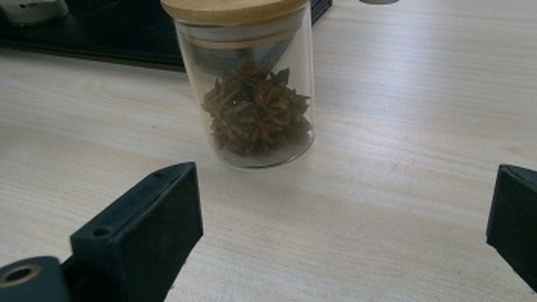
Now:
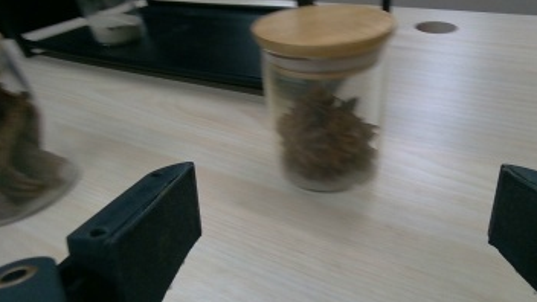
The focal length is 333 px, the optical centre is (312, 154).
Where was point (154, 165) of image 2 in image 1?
[77, 153]
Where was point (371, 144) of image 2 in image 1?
[305, 116]
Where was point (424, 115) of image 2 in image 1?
[362, 85]
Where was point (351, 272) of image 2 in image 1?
[282, 245]
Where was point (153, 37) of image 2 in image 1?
[77, 15]
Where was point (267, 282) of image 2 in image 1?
[195, 264]
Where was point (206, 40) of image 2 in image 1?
[138, 17]
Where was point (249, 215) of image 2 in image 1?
hidden
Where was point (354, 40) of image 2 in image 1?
[265, 4]
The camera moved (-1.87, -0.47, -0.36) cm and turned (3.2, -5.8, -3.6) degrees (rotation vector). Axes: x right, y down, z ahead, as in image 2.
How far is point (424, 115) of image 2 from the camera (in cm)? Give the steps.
Match in image 1: (362, 85)
Lens distortion: small
With the camera's turn undone = (362, 85) rotated by (-3.2, 5.8, 3.6) degrees = (400, 107)
Disparity in x = 400 - 424 = -24 px
Pixels from centre = 400 - 312 = 88 px
Depth = (focal length * move right - pixels from centre * move ahead) / disparity = (333 * (-1.87) - 88 * (-0.36)) / (-24) = (-622.71 - (-31.68)) / (-24) = -591.03 / (-24) = 24.6 cm
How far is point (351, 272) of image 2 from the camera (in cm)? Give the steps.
Match in image 1: (282, 245)
Lens distortion: small
With the camera's turn undone = (282, 245) rotated by (-3.2, 5.8, 3.6) degrees = (309, 264)
Disparity in x = 309 - 351 = -42 px
Pixels from centre = 309 - 312 = -3 px
Depth = (focal length * move right - pixels from centre * move ahead) / disparity = (333 * (-1.87) - (-3) * (-0.36)) / (-42) = (-622.71 - 1.08) / (-42) = -623.79 / (-42) = 14.9 cm
